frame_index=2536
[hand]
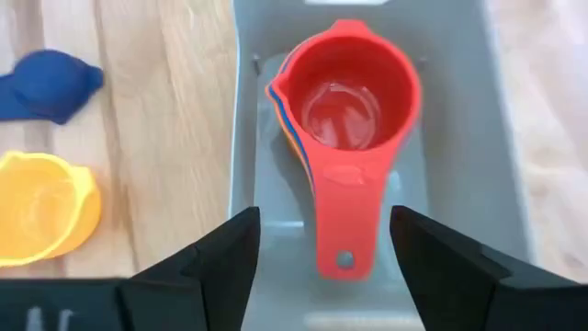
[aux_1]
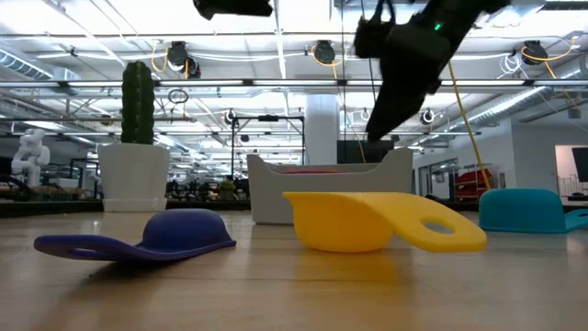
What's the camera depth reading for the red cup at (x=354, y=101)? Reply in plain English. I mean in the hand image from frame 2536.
Looks like 7.4 inches.
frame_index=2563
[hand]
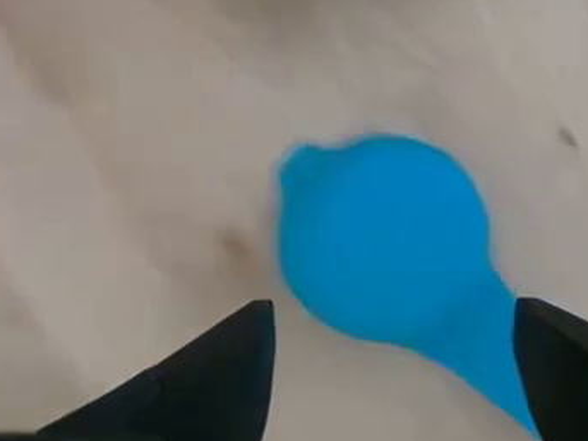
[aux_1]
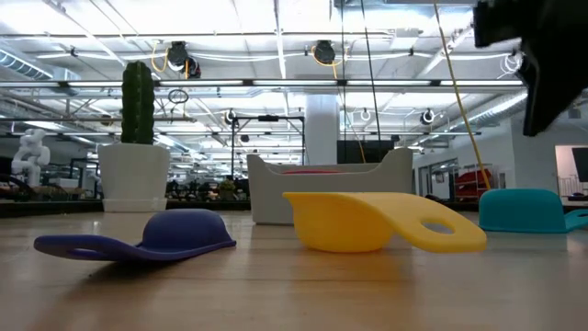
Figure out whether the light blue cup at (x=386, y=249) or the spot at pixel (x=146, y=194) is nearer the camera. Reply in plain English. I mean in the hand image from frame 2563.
Looks like the light blue cup at (x=386, y=249).
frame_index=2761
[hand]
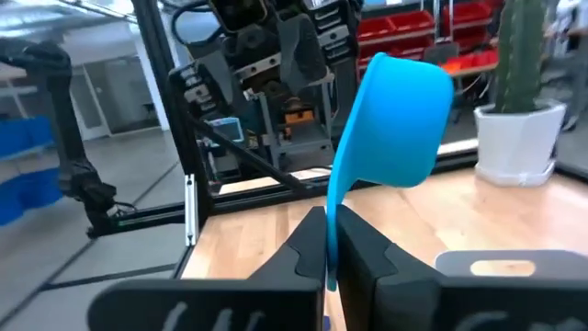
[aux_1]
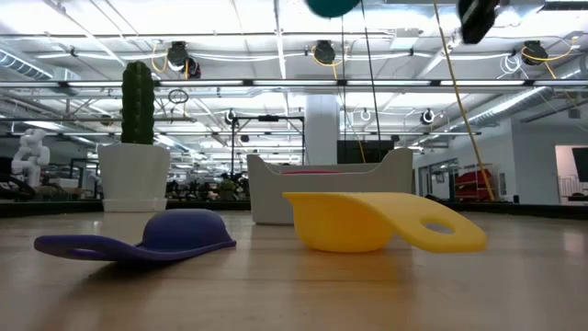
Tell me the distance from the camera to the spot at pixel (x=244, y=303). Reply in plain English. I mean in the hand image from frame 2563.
7.8 inches from the camera.
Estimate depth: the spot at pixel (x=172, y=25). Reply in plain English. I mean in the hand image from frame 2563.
Roughly 7.9 inches.
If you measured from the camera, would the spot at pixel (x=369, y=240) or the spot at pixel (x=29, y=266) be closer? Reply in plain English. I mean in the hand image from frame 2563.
The nearer one is the spot at pixel (x=369, y=240).
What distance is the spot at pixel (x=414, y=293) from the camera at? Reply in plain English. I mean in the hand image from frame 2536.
Close to 3.5 inches.
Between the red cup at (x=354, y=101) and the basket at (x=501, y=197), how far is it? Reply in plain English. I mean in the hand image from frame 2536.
Approximately 3.8 inches.
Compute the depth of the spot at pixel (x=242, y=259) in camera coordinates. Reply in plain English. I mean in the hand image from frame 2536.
3.2 inches, roughly.
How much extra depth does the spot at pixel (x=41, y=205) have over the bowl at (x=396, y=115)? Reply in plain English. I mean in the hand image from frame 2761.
120.2 inches.
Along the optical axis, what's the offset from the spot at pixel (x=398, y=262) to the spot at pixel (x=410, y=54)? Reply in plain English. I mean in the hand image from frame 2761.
It's 144.1 inches farther away.
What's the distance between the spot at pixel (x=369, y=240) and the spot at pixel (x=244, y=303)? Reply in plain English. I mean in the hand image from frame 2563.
The distance is about 2.4 inches.
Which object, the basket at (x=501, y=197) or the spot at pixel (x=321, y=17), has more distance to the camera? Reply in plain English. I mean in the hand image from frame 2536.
The spot at pixel (x=321, y=17) is more distant.
